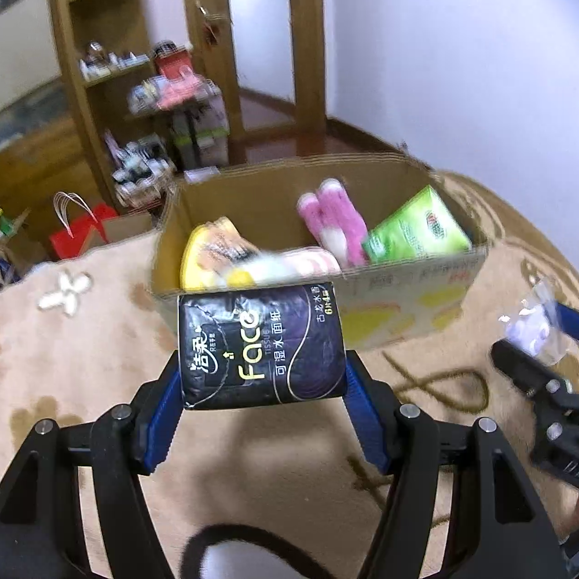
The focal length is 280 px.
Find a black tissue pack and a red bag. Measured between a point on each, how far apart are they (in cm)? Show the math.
Black tissue pack: at (262, 348), depth ≈ 9.7 cm
Red bag: at (79, 233), depth ≈ 70.6 cm
Gap across the image ≈ 57.9 cm
Depth gap = 70.6 - 9.7 = 60.9 cm
Straight-line distance = √(gap across the image² + depth gap²) = √(57.9² + 60.9²) = 84.0 cm
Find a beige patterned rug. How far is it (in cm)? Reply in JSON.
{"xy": [40, 350], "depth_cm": 25.1}
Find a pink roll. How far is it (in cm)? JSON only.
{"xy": [335, 217], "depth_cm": 22.7}
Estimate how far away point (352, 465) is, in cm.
16.4
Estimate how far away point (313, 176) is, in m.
0.243
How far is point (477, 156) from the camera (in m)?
0.903
